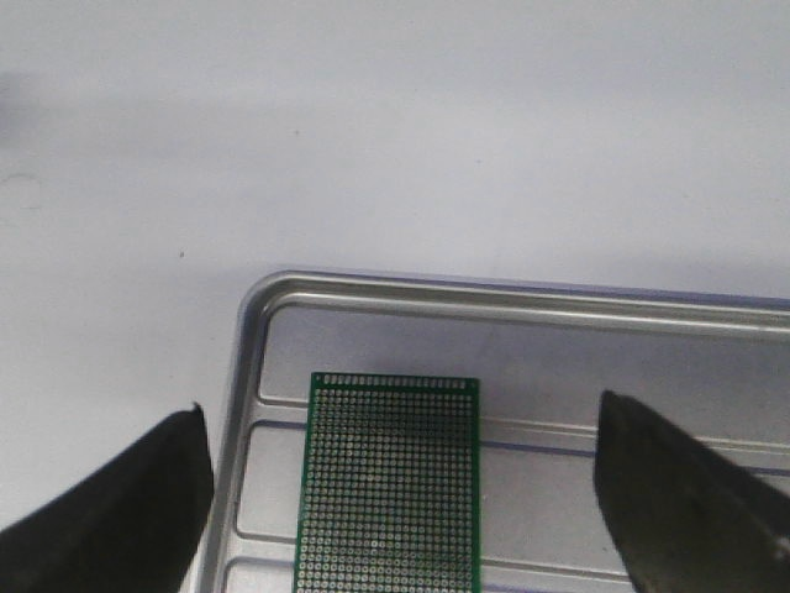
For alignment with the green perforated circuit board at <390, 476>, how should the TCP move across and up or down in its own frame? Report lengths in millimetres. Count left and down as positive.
(4, 63)

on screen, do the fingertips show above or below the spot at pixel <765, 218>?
below

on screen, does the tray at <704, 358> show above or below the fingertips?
above

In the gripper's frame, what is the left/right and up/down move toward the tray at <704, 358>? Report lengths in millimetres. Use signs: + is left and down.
(-106, 30)

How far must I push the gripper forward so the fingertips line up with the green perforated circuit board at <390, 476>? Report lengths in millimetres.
73

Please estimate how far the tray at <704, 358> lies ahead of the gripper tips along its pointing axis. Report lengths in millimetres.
95

